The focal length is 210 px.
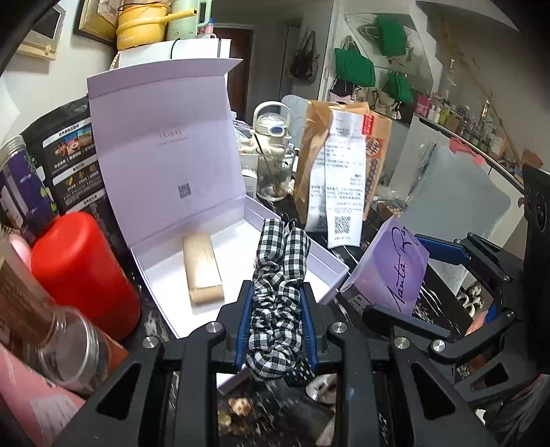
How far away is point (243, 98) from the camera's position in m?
3.19

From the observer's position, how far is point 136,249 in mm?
256

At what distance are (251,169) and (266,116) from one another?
0.17 m

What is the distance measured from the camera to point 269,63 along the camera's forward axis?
248.1 cm

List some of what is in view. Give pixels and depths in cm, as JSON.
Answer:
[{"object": "open lilac gift box", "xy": [241, 241], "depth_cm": 36.0}, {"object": "gingham scrunchie", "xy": [280, 275], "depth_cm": 11.3}]

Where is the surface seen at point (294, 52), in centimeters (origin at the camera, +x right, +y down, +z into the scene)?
(22.4, -202.2, 171.5)

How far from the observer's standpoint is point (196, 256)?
0.28 m

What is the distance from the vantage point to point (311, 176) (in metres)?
0.34

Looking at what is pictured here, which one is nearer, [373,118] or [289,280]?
[289,280]

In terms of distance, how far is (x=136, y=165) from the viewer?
9.01 inches

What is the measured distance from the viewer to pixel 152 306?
0.817ft

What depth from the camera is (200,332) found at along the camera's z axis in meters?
0.07

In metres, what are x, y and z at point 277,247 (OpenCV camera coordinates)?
(0.002, 0.008, 0.120)

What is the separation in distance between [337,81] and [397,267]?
2032 mm

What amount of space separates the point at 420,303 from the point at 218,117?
0.47 metres

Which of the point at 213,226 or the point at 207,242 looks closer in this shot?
the point at 207,242

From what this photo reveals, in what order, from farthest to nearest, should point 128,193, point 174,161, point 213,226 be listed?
point 213,226
point 174,161
point 128,193

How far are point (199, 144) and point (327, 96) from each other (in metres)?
1.84
